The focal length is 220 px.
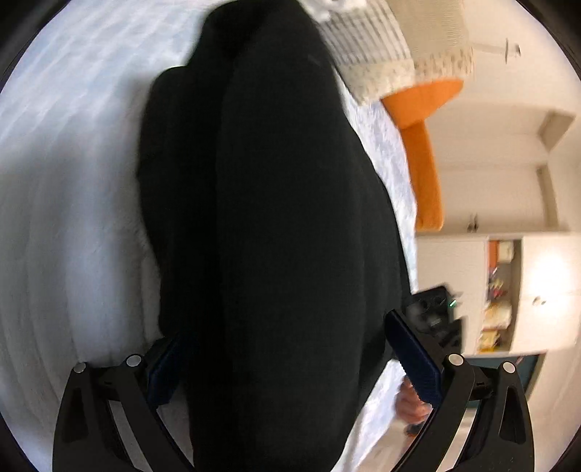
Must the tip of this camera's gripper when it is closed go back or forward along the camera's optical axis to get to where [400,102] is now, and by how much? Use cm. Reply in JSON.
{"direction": "forward", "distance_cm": 40.9}

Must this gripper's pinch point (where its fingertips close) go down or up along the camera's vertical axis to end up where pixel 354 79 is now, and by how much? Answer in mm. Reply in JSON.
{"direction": "up", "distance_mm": 360}

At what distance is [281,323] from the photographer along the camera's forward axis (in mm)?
67

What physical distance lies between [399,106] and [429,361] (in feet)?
2.50

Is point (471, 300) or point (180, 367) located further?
point (471, 300)

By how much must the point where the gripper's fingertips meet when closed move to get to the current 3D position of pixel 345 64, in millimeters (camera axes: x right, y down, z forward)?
(96, -374, 166)

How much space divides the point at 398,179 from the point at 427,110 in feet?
1.05

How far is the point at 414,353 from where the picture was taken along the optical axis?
8.0cm

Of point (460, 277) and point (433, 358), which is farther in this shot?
point (460, 277)

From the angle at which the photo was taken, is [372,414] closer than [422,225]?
Yes

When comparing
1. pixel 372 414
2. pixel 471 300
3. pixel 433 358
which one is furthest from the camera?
pixel 471 300

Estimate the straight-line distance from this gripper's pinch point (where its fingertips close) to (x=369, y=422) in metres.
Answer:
0.41

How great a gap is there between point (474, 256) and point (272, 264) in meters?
1.91

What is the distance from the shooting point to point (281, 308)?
68 millimetres

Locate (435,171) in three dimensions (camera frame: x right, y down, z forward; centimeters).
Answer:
(53.2, -29.0, 67.8)

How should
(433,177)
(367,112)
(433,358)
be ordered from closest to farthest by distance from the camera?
(433,358), (367,112), (433,177)

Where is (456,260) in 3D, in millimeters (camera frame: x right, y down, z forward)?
(1290, 86, 1430)

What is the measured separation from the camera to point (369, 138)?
1.414 ft

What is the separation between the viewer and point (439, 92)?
1.572ft

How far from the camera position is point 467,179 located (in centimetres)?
171.3

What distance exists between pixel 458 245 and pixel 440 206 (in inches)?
42.79

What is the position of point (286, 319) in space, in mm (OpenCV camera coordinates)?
(-2, 22, 68)

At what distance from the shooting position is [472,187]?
5.508 feet

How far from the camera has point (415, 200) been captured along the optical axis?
720 mm

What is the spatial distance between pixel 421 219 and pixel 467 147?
5.012 feet

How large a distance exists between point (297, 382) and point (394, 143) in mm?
766

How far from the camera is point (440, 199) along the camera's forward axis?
67.5 cm
